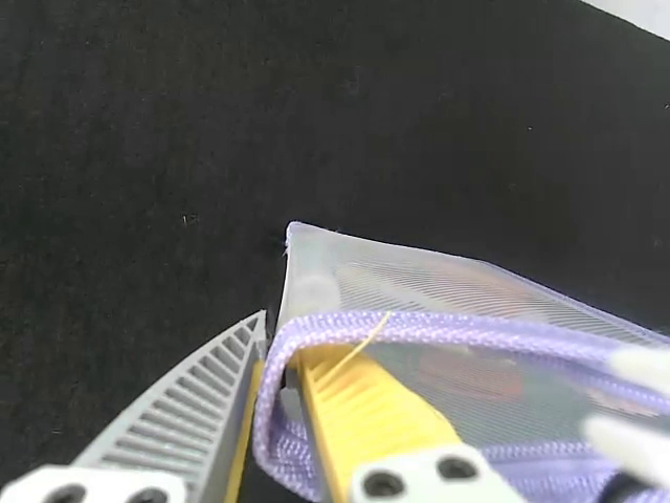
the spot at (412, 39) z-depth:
284 millimetres
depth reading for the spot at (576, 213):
308 millimetres
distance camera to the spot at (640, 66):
315 millimetres
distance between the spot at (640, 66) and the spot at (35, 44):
365 millimetres
